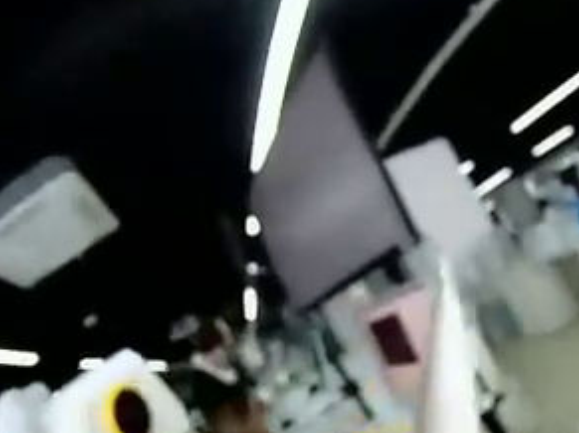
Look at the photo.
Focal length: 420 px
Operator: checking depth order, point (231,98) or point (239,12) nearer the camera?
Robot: Point (239,12)
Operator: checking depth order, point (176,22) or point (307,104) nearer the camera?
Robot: Point (307,104)
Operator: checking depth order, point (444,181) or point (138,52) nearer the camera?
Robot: Point (138,52)
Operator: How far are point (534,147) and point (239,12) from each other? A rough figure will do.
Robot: 4.5 metres
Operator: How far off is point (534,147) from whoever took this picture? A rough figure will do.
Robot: 5.0 metres
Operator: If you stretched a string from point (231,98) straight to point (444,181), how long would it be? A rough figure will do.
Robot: 2.7 metres
